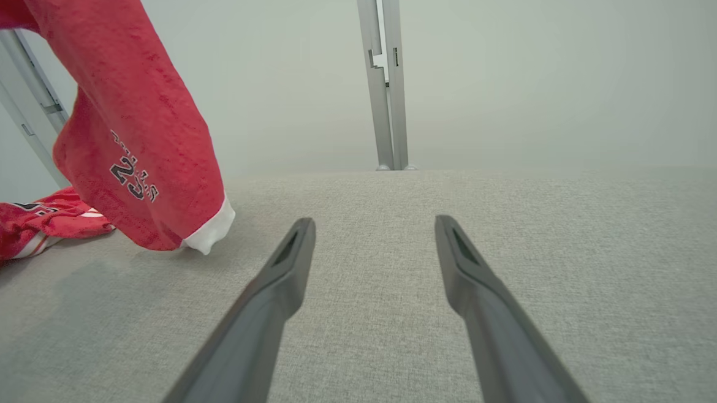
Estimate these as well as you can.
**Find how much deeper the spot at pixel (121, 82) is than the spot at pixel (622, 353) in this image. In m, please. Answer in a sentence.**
The depth gap between the spot at pixel (622, 353) and the farther spot at pixel (121, 82) is 0.037 metres.

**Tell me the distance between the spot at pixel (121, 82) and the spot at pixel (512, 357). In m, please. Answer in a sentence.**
Measured point to point, the spot at pixel (121, 82) and the spot at pixel (512, 357) are 0.268 metres apart.

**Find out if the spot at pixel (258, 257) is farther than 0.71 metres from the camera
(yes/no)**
No.

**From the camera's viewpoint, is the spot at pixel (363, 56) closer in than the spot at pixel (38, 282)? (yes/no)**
No.

